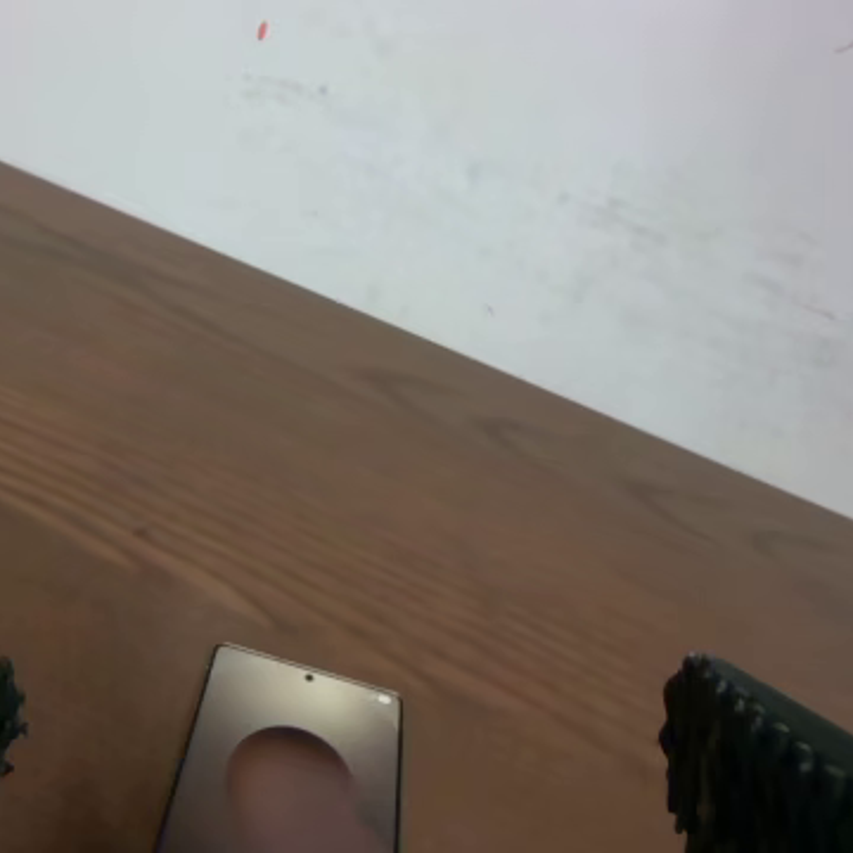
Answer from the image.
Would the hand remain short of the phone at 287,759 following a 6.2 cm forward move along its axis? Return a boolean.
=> True
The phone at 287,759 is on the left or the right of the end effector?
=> left
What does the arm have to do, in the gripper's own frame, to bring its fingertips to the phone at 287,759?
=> Left by 1.9 cm, down by 15.0 cm, forward by 11.9 cm
